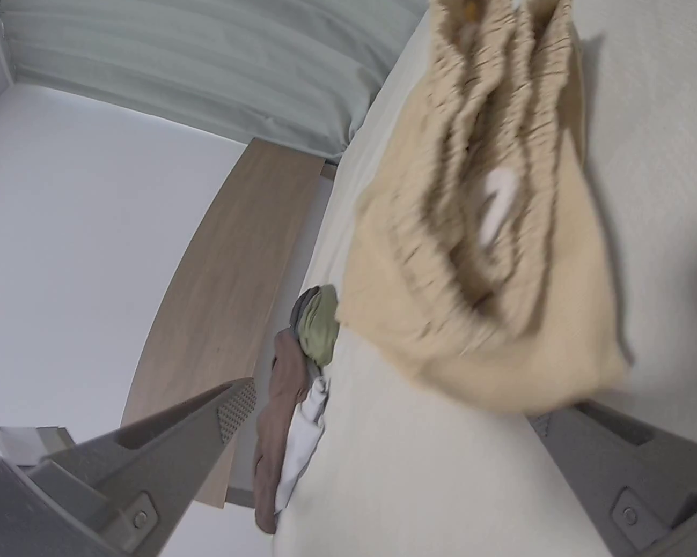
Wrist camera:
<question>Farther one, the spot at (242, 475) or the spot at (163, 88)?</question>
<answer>spot at (163, 88)</answer>
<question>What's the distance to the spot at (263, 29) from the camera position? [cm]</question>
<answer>78.6</answer>
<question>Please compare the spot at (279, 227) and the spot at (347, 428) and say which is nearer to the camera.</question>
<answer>spot at (347, 428)</answer>
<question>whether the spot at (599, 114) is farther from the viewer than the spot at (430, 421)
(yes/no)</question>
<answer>No</answer>
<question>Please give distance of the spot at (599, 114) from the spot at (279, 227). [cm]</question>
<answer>114.3</answer>
